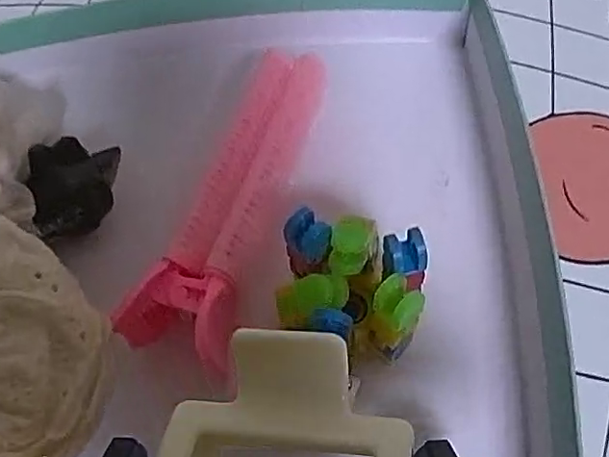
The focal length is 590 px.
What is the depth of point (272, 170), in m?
0.170
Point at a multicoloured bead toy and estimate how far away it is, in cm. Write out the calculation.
Pixel: (361, 291)
Endpoints: (294, 275), (425, 299)
Span in the image = √((425 - 294)² + (299 - 275)²) = 133 px
Real span ≈ 3.2 cm
Depth = focal length × real span / span in the image = 590 × 3.2 / 133 = 14.2 cm
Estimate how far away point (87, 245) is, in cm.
19.1
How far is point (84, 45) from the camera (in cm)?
21.5
